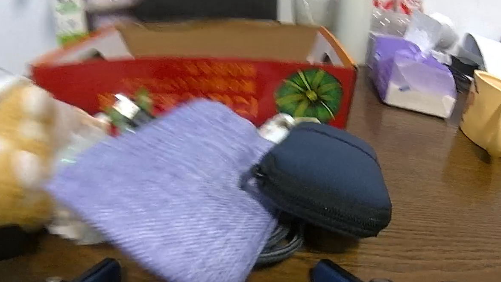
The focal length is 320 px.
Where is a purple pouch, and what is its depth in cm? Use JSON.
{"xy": [159, 189], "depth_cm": 13.8}
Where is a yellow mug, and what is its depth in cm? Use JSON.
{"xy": [481, 122], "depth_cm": 26.5}
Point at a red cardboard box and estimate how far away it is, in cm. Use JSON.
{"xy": [263, 68], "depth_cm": 25.8}
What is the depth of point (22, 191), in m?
0.150
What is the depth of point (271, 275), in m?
0.165
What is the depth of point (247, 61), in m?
0.256
